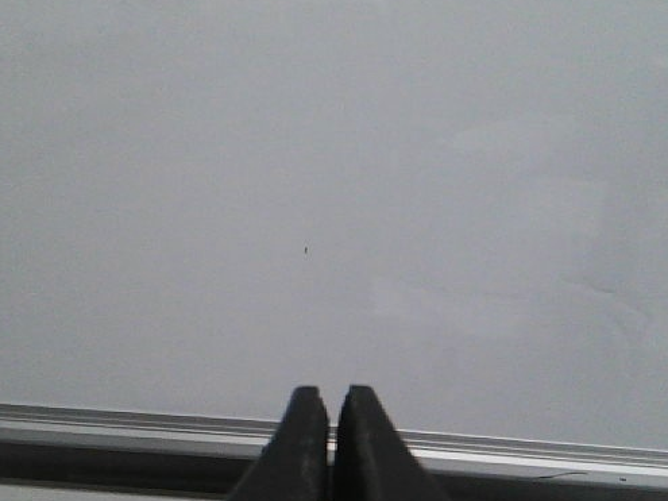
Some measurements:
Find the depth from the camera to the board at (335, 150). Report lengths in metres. about 0.267 m
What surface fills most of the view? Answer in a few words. A smooth white board
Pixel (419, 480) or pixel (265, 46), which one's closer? pixel (419, 480)
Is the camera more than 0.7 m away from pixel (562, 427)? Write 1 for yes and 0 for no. 0
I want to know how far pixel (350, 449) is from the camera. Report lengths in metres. about 0.091 m
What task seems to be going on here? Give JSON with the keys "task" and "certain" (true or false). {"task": "possibly wiping or writing on a whiteboard", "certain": false}
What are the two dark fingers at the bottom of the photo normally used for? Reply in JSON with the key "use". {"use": "gripping and holding objects"}
